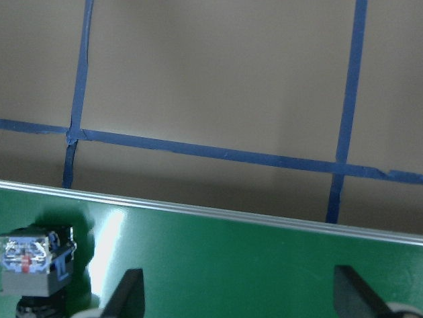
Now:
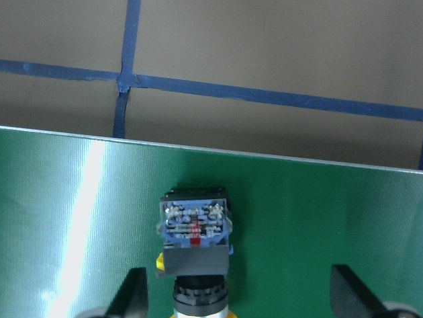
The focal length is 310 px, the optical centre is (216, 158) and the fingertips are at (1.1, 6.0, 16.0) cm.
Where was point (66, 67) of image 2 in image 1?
[27, 122]
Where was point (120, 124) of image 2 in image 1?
[69, 170]
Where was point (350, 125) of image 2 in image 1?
[262, 175]
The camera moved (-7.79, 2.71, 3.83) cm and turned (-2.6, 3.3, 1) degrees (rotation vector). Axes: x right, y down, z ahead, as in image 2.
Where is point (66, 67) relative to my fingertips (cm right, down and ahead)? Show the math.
Same point in image 1: (27, 122)
Lens distortion: small
With the camera's turn undone = (27, 122) rotated by (2.6, -3.3, -1) degrees = (0, 110)
Disparity in x = 0 - 66 = -66 px
Pixels from centre = 0 - 216 = -216 px
Depth = (focal length * move right - pixels from centre * move ahead) / disparity = (310 * (-7.79) - (-216) * 3.83) / (-66) = (-2414.9 - (-827.28)) / (-66) = -1587.62 / (-66) = 24.1 cm
Right of the camera = (x - centre x) * depth / focal length = (66 - 216) * 24.1 / 310 = -11.7 cm
Down from the camera = (y - centre y) * depth / focal length = (67 - 158) * 24.1 / 310 = -7.1 cm
Offset = (right, down, depth) - fingertips = (-11.7, -7.1, 24.1) - (1.1, 6.0, 16.0) = (-12.8, -13.1, 8.1) cm
Between the fingers? no
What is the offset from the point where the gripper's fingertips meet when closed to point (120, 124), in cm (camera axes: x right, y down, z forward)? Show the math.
Same point in image 1: (69, 170)
Lens distortion: small
With the camera's turn undone = (69, 170) rotated by (2.6, -3.3, -1) degrees = (47, 159)
Disparity in x = 47 - 120 = -73 px
Pixels from centre = 47 - 216 = -169 px
Depth = (focal length * move right - pixels from centre * move ahead) / disparity = (310 * (-7.79) - (-169) * 3.83) / (-73) = (-2414.9 - (-647.27)) / (-73) = -1767.63 / (-73) = 24.2 cm
Right of the camera = (x - centre x) * depth / focal length = (120 - 216) * 24.2 / 310 = -7.5 cm
Down from the camera = (y - centre y) * depth / focal length = (124 - 158) * 24.2 / 310 = -2.7 cm
Offset = (right, down, depth) - fingertips = (-7.5, -2.7, 24.2) - (1.1, 6.0, 16.0) = (-8.6, -8.7, 8.2) cm
Between the fingers? no
